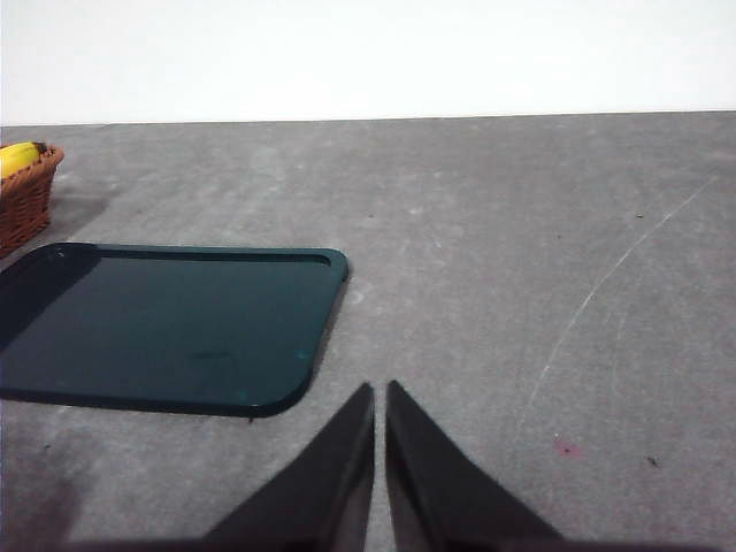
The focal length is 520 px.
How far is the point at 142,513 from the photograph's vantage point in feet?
0.76

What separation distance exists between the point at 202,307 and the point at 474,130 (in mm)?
425

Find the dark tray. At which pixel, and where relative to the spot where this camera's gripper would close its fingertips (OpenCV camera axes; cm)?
(162,328), offset (-14.1, 0.5, 21.6)

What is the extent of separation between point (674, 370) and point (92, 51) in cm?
77.7

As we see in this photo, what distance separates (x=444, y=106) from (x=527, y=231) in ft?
1.05

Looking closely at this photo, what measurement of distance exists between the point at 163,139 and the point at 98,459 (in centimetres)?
52.7

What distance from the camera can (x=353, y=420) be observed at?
101mm

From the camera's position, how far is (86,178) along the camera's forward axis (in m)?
0.58

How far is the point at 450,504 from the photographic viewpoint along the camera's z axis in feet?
0.24

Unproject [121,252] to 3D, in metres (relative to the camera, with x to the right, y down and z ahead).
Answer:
(-0.209, -0.018, 0.425)

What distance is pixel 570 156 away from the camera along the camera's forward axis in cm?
55.2

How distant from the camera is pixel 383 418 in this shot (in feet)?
0.88

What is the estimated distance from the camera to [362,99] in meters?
0.69

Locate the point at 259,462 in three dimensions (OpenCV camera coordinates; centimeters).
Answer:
(-5.7, 9.1, 25.1)

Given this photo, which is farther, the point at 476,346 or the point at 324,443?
the point at 476,346

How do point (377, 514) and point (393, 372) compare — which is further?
point (393, 372)

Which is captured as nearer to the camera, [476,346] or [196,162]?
[476,346]

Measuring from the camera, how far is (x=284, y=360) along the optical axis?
0.997 ft
